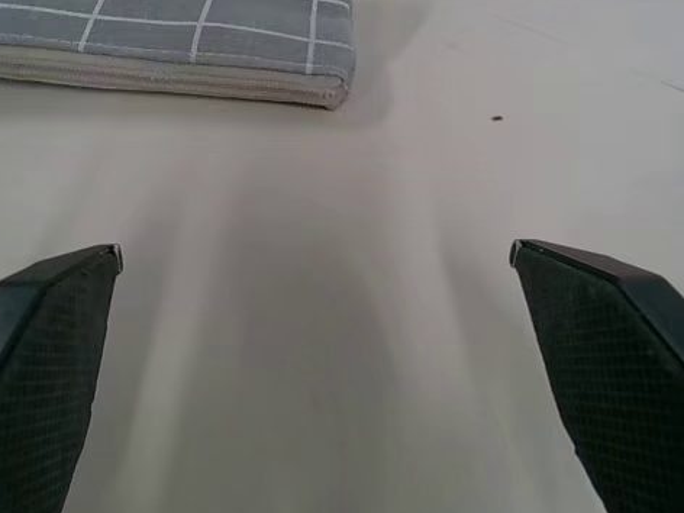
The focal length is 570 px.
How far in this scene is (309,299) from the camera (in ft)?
0.46

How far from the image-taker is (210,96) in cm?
19.3

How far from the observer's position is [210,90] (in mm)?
188

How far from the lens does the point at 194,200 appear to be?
16.1cm

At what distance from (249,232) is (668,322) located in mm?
106

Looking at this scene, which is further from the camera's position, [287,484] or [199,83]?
[199,83]

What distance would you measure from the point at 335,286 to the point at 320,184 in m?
0.04

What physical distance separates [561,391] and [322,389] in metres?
0.05

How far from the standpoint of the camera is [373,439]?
118mm

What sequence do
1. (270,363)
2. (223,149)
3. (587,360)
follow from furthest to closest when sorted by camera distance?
(223,149), (270,363), (587,360)

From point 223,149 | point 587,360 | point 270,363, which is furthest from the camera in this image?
point 223,149

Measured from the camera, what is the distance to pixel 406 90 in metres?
0.21

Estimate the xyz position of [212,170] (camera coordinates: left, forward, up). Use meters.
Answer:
(0.040, 0.170, 0.026)

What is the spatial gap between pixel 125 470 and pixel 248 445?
24 millimetres

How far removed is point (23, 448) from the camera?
0.06 m

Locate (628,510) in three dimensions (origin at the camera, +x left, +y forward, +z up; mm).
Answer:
(-35, 74, -31)

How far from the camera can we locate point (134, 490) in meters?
0.11

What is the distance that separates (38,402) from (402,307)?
91 mm

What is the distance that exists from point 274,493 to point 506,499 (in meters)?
0.04

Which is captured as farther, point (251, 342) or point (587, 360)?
point (251, 342)

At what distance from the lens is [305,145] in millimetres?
181

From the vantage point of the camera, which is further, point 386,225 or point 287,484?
point 386,225

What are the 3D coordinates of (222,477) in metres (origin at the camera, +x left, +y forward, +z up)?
(0.023, 0.110, -0.043)
